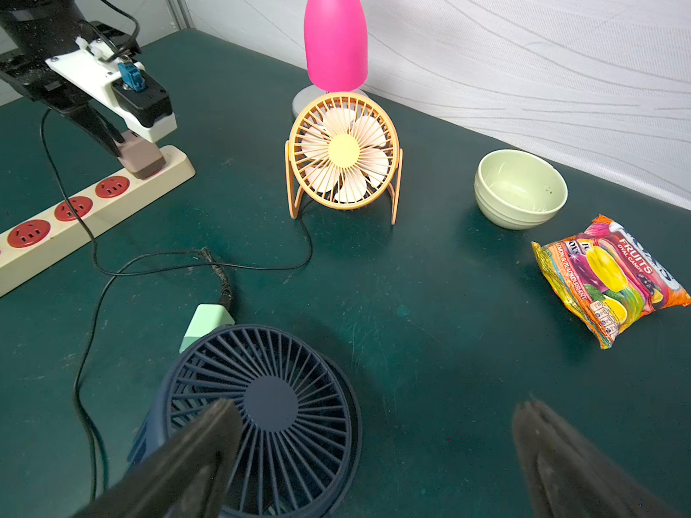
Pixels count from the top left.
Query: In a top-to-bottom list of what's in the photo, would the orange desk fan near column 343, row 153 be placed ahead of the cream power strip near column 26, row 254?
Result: Yes
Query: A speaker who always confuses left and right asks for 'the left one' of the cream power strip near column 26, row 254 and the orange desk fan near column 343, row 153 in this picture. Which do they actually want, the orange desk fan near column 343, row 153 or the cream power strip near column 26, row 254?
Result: The orange desk fan
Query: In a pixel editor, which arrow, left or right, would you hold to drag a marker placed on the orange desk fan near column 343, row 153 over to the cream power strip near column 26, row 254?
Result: Left
